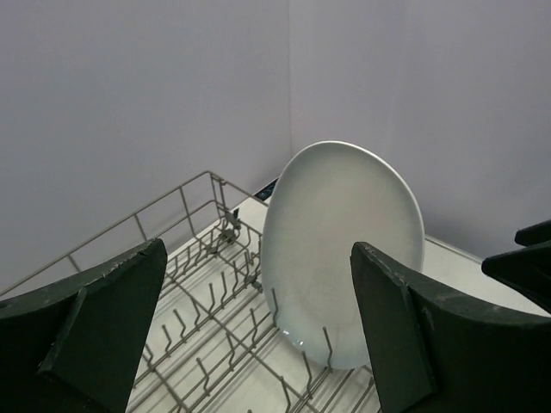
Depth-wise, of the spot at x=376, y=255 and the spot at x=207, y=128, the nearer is the spot at x=376, y=255.
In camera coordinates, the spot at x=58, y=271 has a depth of 51.8 cm.
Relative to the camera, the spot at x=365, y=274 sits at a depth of 12.7 cm.
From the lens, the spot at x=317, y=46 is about 65.4 cm away.
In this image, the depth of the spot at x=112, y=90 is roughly 46.6 cm.
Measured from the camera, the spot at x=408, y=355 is 8.7 cm away.
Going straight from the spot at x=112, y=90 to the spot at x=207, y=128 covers 19.0 cm.
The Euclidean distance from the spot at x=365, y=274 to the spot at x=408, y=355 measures 4.2 cm.
